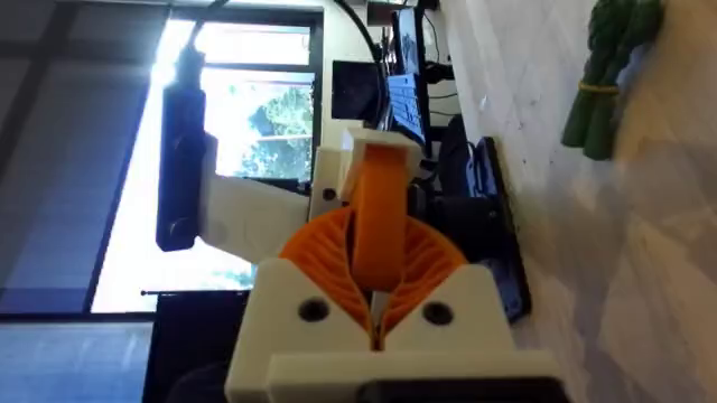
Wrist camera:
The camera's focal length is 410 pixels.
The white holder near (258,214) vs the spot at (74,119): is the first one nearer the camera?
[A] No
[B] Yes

B

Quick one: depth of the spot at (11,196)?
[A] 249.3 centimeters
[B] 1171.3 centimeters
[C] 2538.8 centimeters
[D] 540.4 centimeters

A

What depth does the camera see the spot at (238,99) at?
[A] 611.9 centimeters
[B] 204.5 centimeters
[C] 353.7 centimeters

C

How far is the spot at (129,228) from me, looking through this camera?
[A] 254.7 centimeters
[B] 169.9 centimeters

A

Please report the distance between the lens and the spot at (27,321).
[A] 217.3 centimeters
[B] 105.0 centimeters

A

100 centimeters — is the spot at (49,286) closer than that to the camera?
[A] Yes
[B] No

B

